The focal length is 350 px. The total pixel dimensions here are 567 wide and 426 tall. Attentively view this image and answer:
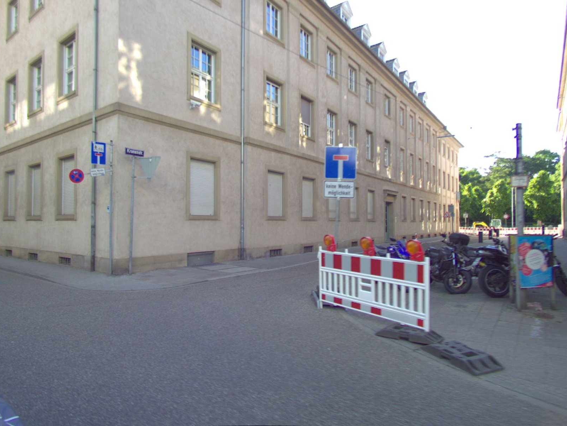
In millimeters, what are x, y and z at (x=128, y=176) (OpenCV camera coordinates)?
(-4718, -1078, 10508)

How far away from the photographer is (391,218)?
29.8 meters

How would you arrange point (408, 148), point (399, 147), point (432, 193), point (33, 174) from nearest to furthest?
1. point (33, 174)
2. point (399, 147)
3. point (408, 148)
4. point (432, 193)

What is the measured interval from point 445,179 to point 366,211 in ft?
90.3

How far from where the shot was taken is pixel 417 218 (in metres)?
35.4

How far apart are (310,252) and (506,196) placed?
69.4 meters

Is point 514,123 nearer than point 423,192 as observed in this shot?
Yes

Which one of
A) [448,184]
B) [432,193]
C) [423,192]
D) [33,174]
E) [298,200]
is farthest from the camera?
[448,184]

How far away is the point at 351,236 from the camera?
22.8 m

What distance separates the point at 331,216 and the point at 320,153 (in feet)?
12.3

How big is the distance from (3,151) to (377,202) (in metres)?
23.0

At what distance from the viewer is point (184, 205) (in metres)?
12.2

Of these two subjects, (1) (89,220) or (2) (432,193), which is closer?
(1) (89,220)

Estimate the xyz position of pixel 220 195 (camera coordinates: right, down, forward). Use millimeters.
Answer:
(-2455, -663, 13611)

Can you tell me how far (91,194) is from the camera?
10.9 meters

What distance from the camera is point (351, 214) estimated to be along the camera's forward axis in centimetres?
2306

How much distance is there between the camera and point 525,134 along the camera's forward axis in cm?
637

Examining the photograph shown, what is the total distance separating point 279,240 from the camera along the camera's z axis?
54.0ft

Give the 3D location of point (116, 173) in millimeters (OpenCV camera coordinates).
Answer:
(-4930, -1123, 10197)

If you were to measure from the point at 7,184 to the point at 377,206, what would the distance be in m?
22.7

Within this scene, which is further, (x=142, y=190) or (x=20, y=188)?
(x=20, y=188)

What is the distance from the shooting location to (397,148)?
30712 mm

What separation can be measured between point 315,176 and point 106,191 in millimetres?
11341
